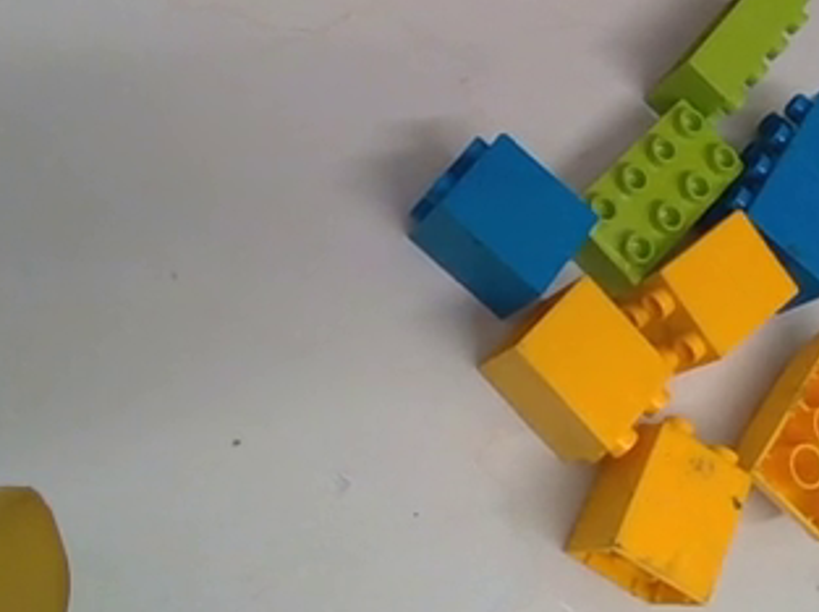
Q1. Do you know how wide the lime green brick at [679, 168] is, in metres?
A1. about 0.030m

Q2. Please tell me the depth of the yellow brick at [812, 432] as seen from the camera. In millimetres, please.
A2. about 315mm

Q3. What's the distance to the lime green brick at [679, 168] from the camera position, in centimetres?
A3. about 33.3cm

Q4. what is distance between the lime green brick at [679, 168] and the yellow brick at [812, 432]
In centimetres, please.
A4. about 9.2cm

